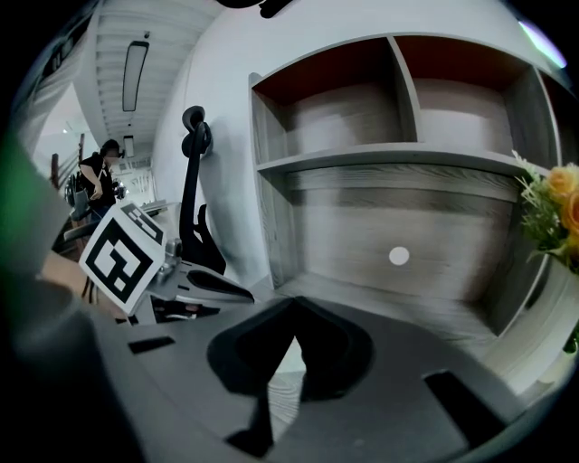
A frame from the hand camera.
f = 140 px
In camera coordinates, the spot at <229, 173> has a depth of 56 cm.
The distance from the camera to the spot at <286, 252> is 42 cm.
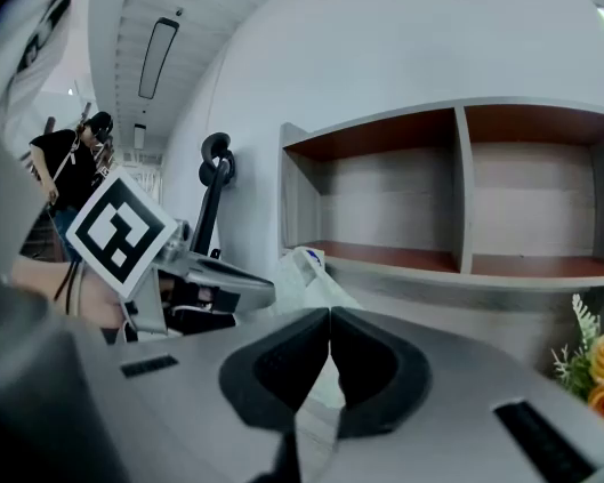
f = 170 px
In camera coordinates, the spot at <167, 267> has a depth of 11 cm.
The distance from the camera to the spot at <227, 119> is 78 cm.
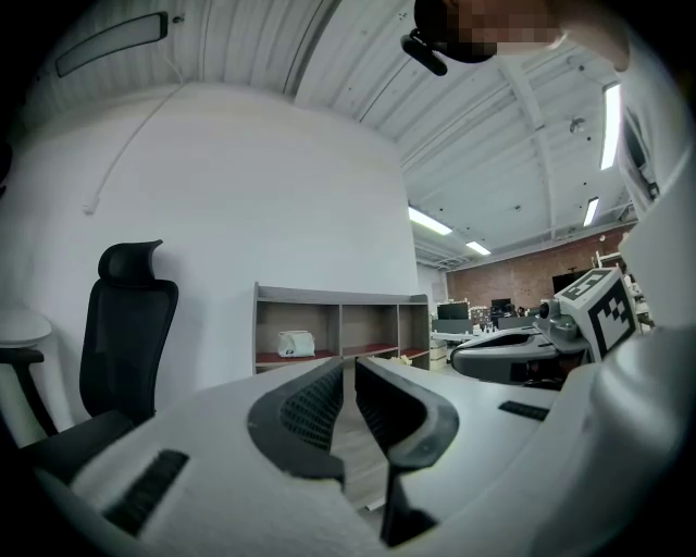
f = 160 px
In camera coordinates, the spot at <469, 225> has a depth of 290 cm.
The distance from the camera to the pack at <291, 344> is 54 cm.
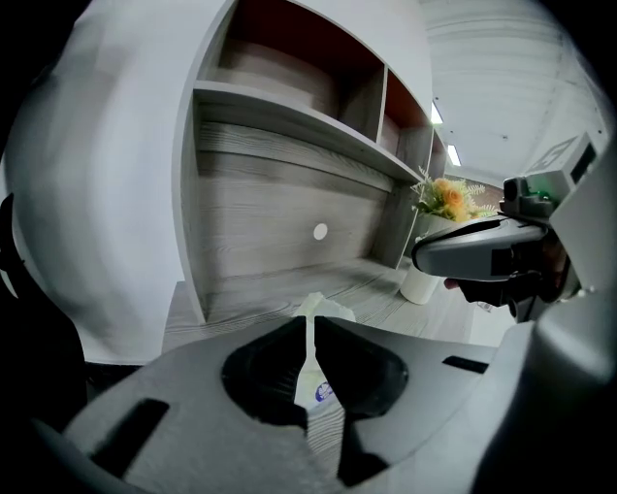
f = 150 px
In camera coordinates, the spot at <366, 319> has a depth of 28 cm.
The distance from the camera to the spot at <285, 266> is 41 cm.
